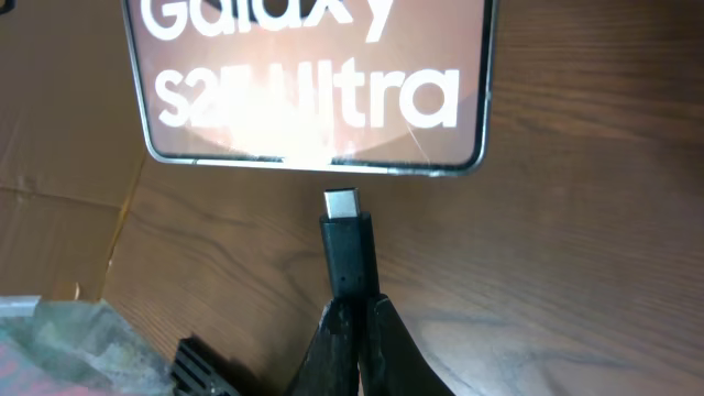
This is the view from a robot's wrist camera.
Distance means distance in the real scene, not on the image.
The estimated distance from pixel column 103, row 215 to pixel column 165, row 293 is 11.0 in.
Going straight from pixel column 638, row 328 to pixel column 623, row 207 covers 3.7 in.
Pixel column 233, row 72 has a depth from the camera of 2.9 in.
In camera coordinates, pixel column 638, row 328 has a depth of 10.6 in.
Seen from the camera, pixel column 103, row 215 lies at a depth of 30.5 in.
